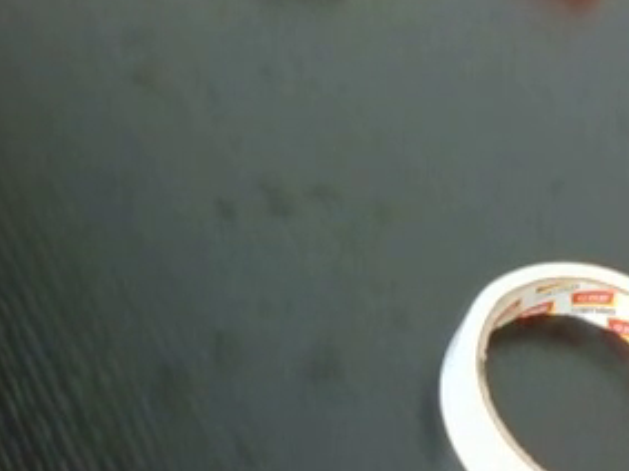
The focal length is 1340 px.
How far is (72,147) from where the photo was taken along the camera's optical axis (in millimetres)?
412

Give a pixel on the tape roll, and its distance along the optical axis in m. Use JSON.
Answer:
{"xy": [596, 409], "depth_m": 0.407}

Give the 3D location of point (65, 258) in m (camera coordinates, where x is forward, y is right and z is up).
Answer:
(0.389, -0.073, -0.007)

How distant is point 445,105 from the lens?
46.4 centimetres

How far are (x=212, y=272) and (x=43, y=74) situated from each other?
87 millimetres

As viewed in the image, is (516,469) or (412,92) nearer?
(516,469)

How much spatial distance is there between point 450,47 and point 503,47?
0.069ft

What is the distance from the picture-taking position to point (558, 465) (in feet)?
1.29

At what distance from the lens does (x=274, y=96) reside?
44.6 centimetres

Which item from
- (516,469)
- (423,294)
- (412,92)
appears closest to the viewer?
(516,469)

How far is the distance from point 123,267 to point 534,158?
15.2 cm

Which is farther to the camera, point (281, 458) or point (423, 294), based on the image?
point (423, 294)

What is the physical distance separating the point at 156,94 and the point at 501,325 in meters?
0.13

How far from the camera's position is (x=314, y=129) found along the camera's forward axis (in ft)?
1.45

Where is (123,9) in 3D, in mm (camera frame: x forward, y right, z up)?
(449, -64, 76)

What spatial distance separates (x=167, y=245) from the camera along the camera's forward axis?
0.40 m

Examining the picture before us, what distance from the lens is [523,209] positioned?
0.45m

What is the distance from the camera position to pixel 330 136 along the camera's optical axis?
0.44 meters
